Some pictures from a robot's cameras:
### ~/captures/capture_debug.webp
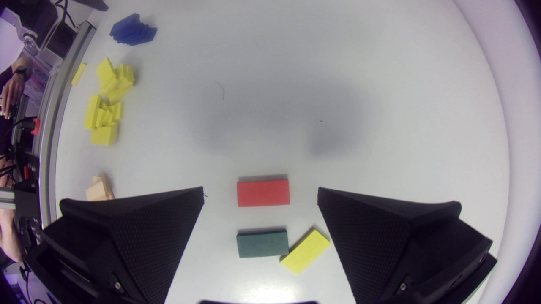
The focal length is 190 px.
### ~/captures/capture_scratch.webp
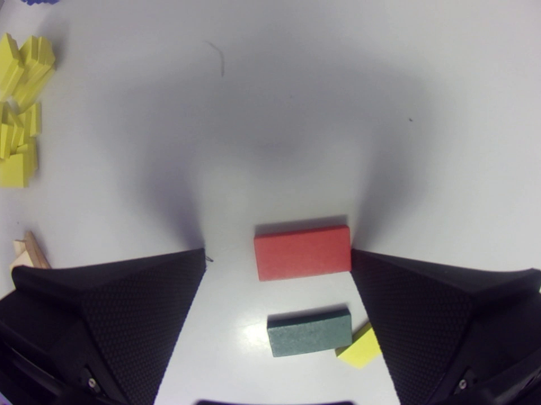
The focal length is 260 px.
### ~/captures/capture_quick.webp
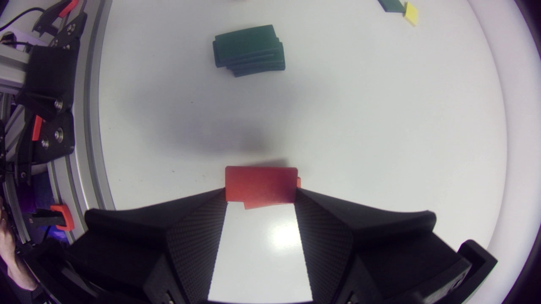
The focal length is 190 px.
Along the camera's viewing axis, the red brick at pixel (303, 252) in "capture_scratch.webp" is 4.2 inches out.
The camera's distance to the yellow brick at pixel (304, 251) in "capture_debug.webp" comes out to 5.5 inches.
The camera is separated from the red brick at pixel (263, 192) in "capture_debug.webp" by 5.9 inches.
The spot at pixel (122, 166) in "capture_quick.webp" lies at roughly 5.9 inches from the camera.
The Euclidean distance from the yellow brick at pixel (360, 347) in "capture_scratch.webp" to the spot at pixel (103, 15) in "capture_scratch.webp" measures 9.3 inches.
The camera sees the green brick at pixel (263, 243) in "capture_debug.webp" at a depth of 5.6 inches.
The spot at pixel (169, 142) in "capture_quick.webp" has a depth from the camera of 6.0 inches.
